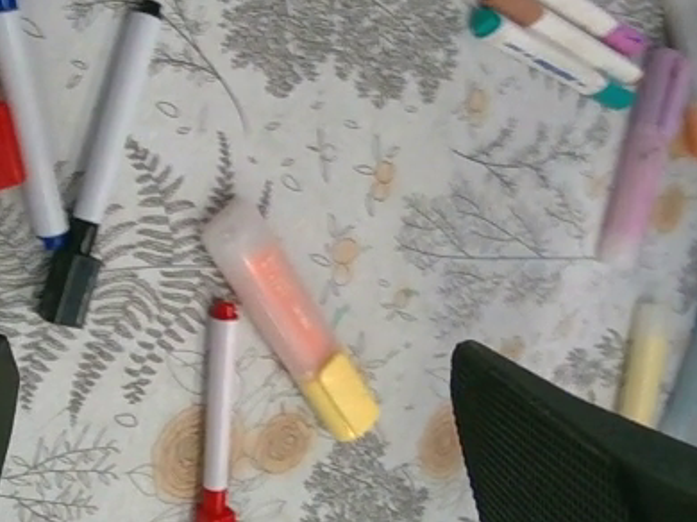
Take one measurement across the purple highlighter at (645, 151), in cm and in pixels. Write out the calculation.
Physical size ~ 11.5 cm
Edge pixels: (611, 262), (676, 52)
Apparent size = sqrt((676 - 611)**2 + (262 - 52)**2) = 220 px
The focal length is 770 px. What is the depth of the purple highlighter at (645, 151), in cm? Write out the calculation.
Depth = focal length * physical size / apparent size = 770 * 11.5 / 220 = 40.2 cm
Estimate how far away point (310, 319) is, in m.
0.292
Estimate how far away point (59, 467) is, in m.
0.261
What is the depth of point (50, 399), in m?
0.254
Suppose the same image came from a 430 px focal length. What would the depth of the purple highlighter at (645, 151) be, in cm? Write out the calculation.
Depth = focal length * physical size / apparent size = 430 * 11.5 / 220 = 22.5 cm
